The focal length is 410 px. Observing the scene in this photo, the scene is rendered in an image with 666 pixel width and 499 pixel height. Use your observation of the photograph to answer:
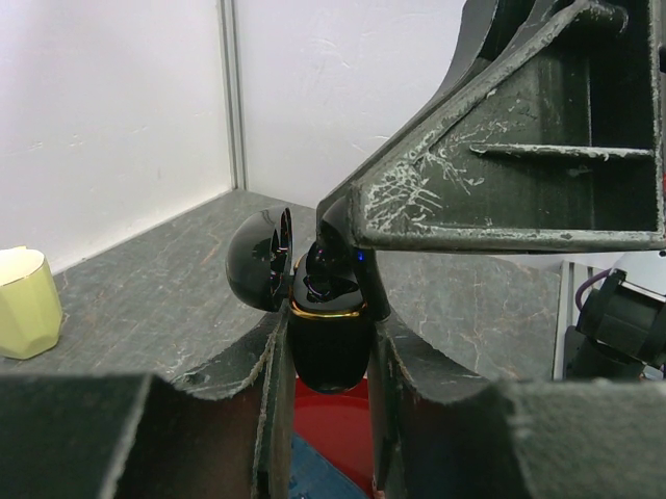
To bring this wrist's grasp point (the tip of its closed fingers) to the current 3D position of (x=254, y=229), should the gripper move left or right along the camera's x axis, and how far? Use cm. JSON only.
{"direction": "left", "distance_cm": 2.1}

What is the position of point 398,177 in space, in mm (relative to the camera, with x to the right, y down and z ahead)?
(13, -16, 91)

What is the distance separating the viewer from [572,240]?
9.8cm

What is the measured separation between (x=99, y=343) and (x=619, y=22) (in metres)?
0.574

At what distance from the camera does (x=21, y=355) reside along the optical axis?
1.527 ft

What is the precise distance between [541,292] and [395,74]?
17.72 inches

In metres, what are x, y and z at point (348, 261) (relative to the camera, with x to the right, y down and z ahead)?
(0.002, 0.003, 0.112)

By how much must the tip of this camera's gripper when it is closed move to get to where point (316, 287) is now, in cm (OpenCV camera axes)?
(-0.4, -0.9, -3.9)

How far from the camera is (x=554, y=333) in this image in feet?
1.846

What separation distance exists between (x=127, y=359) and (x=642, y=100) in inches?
20.98

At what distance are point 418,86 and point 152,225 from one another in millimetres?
564

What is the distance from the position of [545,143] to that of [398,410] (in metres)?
0.082

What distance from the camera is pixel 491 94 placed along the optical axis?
10.2cm

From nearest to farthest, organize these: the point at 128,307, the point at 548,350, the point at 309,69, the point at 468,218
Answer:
1. the point at 468,218
2. the point at 548,350
3. the point at 128,307
4. the point at 309,69

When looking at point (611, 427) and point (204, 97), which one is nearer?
point (611, 427)

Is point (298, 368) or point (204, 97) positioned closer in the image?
point (298, 368)

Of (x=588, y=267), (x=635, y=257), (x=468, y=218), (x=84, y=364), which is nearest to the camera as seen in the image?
(x=468, y=218)

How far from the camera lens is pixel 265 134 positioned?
911 millimetres

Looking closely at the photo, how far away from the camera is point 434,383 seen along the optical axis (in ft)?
0.239

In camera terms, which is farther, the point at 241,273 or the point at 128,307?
the point at 128,307

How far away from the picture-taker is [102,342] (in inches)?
19.97

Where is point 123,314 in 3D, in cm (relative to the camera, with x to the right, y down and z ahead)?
(-29.6, 8.7, 55.5)

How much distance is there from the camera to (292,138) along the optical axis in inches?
34.78

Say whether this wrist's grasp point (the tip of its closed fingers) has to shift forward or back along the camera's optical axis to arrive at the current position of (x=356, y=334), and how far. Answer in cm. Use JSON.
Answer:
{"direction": "back", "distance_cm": 3.9}

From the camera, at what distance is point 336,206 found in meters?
0.102

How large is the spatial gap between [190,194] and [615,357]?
2.629 ft

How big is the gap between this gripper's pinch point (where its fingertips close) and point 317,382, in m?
0.039
